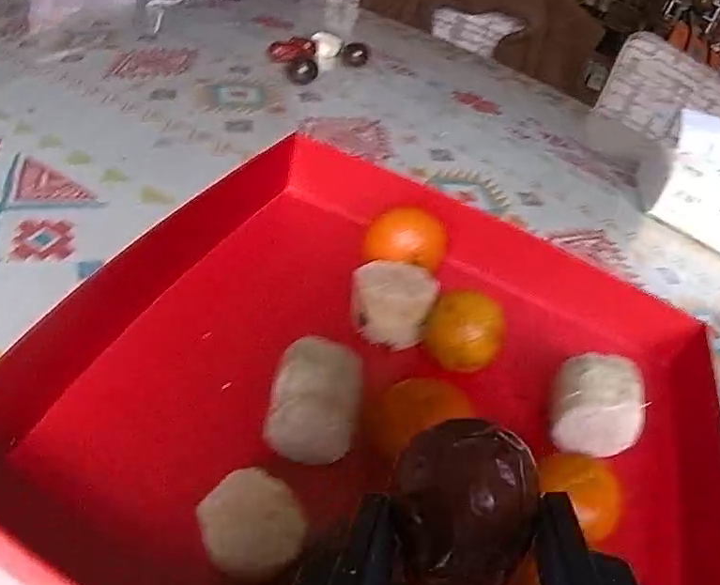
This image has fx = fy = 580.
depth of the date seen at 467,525 9.6 centimeters
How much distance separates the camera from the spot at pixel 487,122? 49.4 centimeters
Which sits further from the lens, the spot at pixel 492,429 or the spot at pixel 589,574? the spot at pixel 492,429
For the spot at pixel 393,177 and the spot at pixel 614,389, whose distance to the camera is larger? the spot at pixel 393,177
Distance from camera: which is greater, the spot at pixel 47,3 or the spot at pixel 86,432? the spot at pixel 47,3
